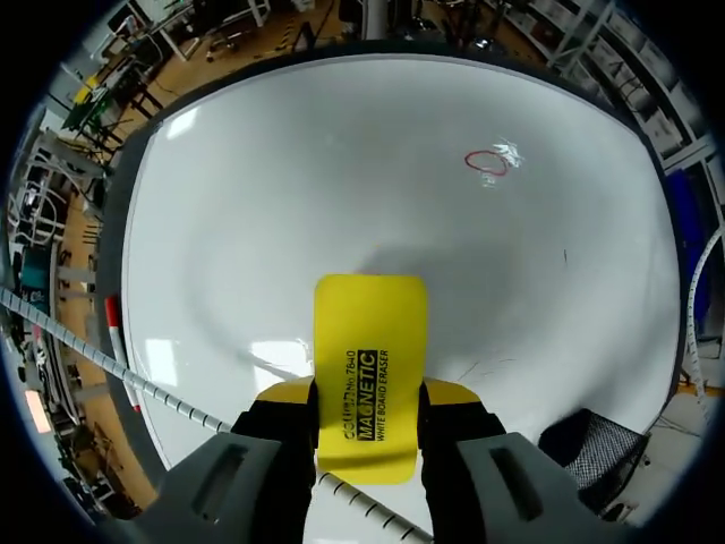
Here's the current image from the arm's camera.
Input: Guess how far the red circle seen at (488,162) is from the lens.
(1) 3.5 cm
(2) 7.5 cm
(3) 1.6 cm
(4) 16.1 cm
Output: 4
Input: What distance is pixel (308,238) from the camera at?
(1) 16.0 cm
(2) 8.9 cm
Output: 1
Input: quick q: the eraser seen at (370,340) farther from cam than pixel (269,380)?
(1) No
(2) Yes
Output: 1
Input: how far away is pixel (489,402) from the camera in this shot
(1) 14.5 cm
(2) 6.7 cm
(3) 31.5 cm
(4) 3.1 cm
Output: 1
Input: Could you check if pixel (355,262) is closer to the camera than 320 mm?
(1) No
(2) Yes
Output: 2
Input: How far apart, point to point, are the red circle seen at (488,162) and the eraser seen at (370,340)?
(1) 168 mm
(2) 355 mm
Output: 1
